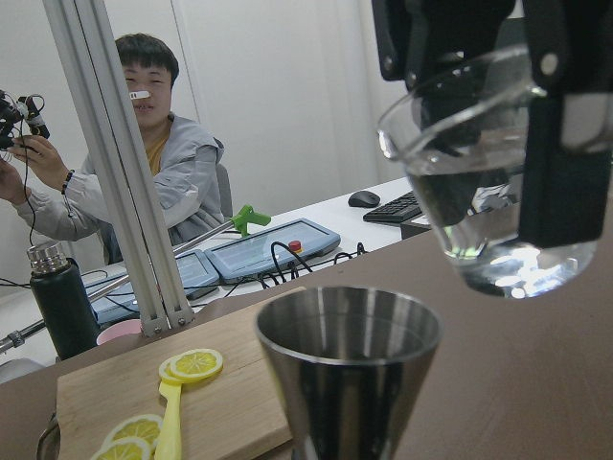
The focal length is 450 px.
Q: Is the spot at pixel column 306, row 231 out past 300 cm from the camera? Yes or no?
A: no
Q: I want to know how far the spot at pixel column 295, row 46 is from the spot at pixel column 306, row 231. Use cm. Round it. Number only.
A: 184
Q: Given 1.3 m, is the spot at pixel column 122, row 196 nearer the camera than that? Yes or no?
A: yes
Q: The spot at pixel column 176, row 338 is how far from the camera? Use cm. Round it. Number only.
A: 56
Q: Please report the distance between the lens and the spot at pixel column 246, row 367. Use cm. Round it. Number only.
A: 48
